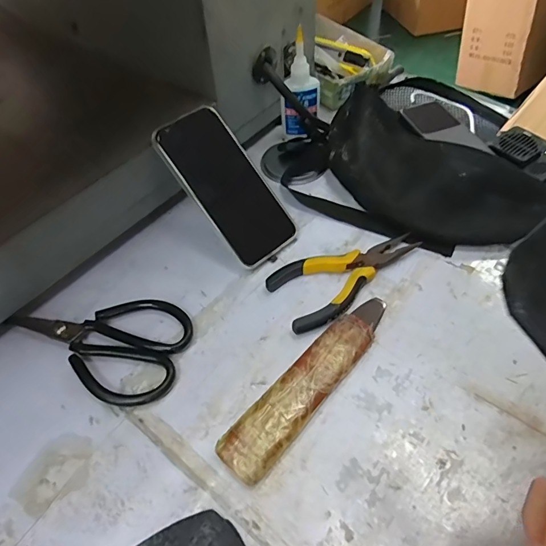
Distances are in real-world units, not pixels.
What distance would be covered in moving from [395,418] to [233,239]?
218mm

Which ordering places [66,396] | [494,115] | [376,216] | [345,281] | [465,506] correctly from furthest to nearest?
[494,115], [376,216], [345,281], [66,396], [465,506]

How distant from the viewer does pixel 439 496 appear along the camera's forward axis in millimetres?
302

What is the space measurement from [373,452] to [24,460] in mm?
270

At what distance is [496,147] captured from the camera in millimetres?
456

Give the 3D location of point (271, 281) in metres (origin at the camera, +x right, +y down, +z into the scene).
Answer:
(-0.001, 0.008, 0.414)

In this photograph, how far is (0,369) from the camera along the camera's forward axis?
1.253 ft

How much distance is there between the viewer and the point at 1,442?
0.342m

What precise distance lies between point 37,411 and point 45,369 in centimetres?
3.7

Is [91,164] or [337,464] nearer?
[337,464]

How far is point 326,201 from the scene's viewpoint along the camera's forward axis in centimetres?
48.6

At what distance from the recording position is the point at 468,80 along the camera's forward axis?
6.196 ft

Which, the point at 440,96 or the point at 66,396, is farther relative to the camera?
the point at 440,96

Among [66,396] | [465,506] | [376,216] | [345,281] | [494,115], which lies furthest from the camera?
[494,115]

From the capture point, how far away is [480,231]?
17.01 inches

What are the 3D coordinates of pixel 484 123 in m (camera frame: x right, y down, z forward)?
(0.276, -0.195, 0.557)

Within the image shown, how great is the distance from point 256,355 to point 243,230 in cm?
12.7

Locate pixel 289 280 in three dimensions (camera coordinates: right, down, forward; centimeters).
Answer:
(1.6, 0.8, 42.1)

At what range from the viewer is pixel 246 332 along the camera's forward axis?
392mm

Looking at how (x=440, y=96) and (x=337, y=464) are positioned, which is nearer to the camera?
(x=337, y=464)

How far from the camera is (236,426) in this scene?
1.056 feet

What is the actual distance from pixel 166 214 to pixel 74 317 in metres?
0.154

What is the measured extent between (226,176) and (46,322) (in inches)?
8.66
